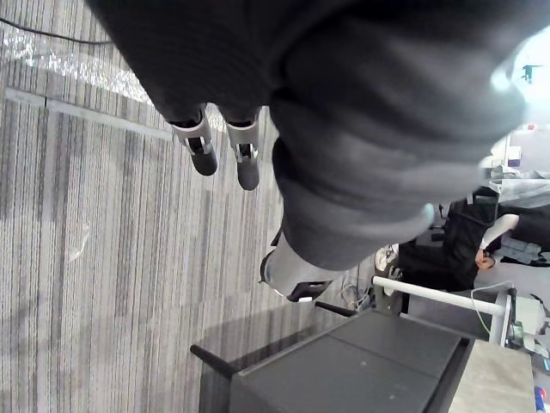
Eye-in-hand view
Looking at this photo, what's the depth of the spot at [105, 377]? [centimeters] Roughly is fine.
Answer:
Around 63 centimeters.
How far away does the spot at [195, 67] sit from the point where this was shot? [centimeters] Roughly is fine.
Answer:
Around 7 centimeters.
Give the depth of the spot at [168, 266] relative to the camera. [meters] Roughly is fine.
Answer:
Around 0.74 meters.
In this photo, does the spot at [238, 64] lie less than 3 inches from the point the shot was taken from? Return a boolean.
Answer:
True
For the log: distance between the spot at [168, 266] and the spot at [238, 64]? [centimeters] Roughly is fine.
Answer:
Around 77 centimeters.
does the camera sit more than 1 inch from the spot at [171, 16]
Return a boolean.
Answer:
True
